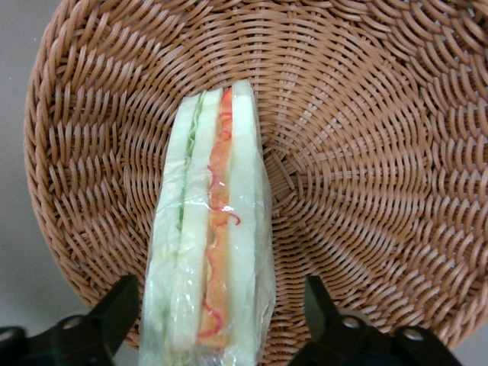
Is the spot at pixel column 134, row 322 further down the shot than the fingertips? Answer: Yes.
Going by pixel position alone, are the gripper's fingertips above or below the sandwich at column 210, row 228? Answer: Below.
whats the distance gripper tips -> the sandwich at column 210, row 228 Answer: 47 mm.
